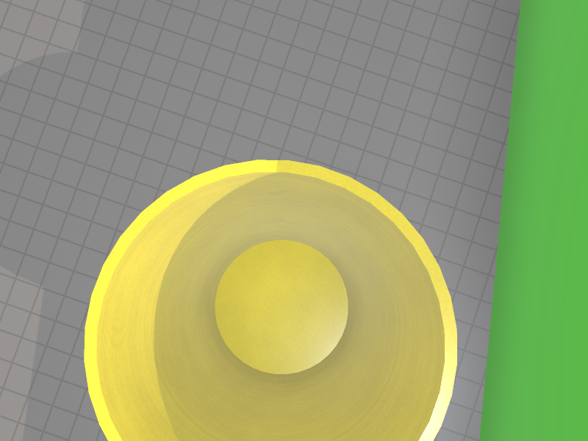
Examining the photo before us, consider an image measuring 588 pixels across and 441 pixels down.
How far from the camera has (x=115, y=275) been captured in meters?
0.144

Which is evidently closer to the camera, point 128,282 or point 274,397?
point 128,282

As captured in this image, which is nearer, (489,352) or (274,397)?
(274,397)

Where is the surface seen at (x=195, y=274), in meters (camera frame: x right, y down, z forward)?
(-0.035, 0.019, 0.212)

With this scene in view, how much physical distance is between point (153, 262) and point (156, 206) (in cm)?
2.7

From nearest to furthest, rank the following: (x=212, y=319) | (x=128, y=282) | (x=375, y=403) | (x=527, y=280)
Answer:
(x=128, y=282)
(x=375, y=403)
(x=527, y=280)
(x=212, y=319)

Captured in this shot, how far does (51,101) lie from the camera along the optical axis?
0.855 feet

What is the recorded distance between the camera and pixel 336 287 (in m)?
0.251

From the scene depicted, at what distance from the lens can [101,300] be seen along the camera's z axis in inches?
5.60

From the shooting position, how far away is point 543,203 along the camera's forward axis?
21.3 cm

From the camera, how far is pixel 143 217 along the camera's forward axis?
0.144m

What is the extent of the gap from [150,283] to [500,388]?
14.6 centimetres

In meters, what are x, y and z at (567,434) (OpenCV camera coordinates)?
(0.081, 0.064, 0.176)

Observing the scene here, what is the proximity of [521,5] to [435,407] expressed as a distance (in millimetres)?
196

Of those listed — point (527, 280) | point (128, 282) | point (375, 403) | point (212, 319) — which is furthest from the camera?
point (212, 319)

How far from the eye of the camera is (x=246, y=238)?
0.230 m

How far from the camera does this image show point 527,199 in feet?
0.749

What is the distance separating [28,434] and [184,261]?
126 millimetres

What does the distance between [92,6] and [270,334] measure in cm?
16.4

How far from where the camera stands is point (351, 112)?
260mm

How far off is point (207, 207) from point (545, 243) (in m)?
0.121

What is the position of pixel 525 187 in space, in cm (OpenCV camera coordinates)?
(9.1, -1.3, 23.2)
